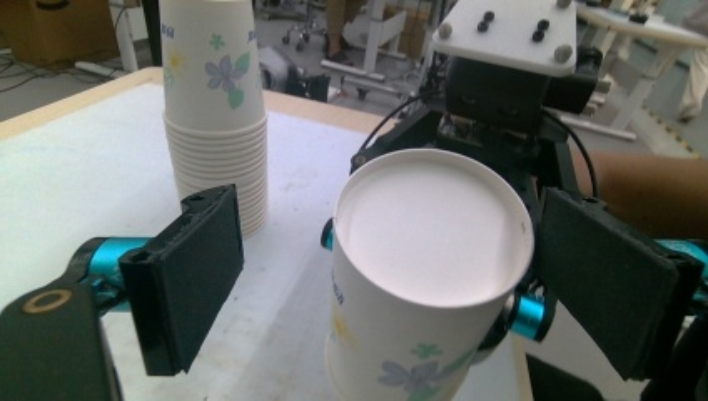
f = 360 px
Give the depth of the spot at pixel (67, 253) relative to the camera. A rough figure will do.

11 inches

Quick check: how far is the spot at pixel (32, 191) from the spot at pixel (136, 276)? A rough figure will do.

14 inches

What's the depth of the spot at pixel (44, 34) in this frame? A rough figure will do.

74 inches

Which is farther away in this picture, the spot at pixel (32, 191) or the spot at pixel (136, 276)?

the spot at pixel (32, 191)

